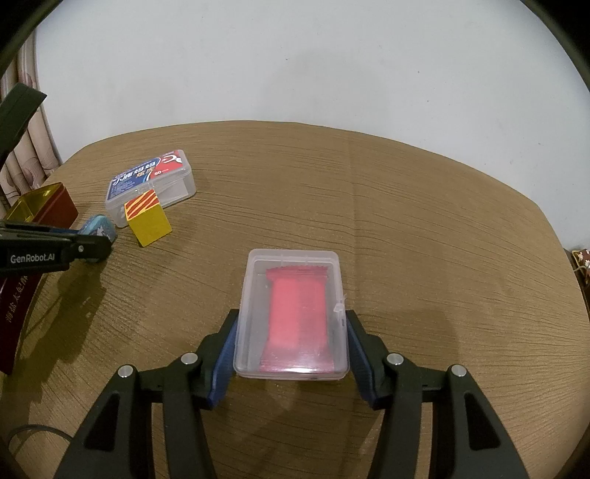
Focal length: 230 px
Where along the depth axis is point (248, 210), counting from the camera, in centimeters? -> The depth is 18.7 centimeters.
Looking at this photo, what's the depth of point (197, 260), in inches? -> 6.0 inches.
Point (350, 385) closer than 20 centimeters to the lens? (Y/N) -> Y.
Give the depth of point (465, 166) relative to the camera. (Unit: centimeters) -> It's about 29.6 centimeters away.
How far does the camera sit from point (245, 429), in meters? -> Approximately 0.086 meters.
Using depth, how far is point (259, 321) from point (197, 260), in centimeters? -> Just about 7.6 centimeters.
